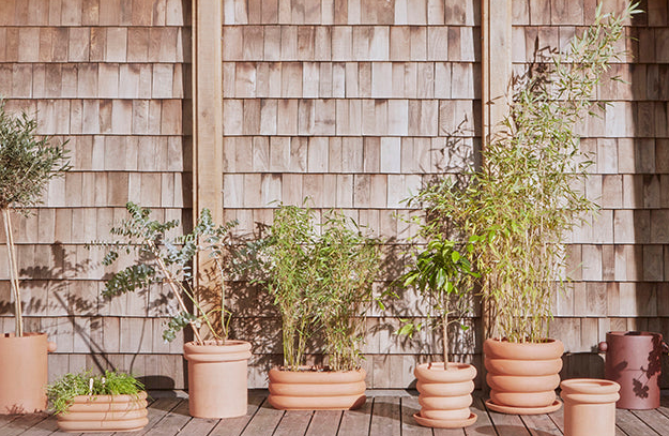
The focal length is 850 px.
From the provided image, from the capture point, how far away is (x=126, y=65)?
4.74 metres

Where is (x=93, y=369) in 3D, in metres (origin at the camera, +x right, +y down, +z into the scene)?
(-1.34, 0.84, 4.74)

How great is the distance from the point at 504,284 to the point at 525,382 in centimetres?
52

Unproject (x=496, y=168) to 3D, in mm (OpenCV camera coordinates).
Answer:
(871, -265, 4556)

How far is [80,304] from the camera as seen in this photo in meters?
4.74

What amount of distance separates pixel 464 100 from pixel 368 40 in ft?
2.05

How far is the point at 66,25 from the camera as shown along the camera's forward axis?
4756mm

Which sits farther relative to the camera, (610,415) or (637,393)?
(637,393)

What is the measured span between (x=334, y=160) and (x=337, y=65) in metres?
0.52

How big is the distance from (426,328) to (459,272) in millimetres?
493

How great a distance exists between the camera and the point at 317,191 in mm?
4695

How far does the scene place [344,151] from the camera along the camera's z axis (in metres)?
4.69

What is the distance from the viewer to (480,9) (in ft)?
15.3

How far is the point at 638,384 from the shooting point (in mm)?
4231

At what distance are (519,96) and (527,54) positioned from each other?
10.1 inches

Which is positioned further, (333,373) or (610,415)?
(333,373)

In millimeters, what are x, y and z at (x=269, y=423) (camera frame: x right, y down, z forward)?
(-308, 972, 4012)

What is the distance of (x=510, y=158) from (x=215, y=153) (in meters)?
1.58

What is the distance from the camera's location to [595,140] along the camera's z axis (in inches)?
184

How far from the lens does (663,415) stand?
13.6ft
